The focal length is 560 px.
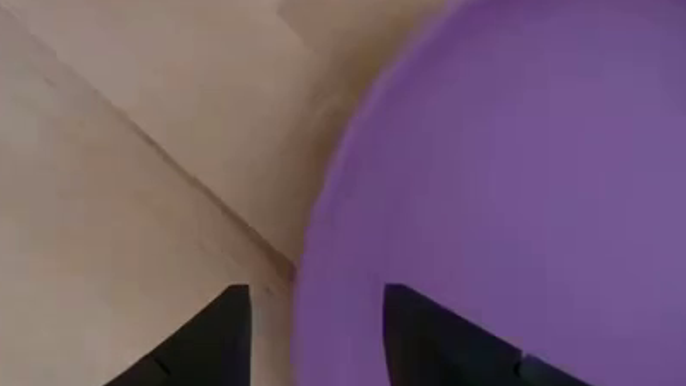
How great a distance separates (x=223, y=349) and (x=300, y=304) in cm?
7.5

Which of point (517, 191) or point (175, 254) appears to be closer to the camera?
point (175, 254)

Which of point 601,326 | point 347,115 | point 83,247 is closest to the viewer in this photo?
point 83,247

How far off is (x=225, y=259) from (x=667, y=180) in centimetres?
14.2

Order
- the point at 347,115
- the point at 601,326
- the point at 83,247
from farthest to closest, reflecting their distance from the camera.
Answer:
the point at 601,326
the point at 347,115
the point at 83,247

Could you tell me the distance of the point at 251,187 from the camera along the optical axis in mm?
155

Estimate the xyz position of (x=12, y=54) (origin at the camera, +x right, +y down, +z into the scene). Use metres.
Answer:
(-0.082, -0.035, 0.129)

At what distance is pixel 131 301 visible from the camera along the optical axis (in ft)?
0.476

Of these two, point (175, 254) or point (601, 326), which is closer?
point (175, 254)

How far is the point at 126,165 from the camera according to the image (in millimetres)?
142

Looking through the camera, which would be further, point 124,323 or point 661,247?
point 661,247

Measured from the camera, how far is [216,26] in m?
0.147

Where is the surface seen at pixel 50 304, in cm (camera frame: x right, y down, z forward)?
(-7.8, 3.0, 13.7)

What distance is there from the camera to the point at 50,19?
5.18 inches

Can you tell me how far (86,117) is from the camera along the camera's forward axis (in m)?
0.137

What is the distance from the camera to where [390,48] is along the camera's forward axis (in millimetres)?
166

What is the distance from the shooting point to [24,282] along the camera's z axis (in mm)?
135

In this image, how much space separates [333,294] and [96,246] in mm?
65

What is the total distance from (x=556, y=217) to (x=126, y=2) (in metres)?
0.139

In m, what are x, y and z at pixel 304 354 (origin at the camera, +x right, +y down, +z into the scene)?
(-0.011, 0.044, 0.150)

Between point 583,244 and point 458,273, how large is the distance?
1.72 inches

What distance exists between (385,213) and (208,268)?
0.052 meters

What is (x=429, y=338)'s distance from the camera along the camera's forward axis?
84 mm
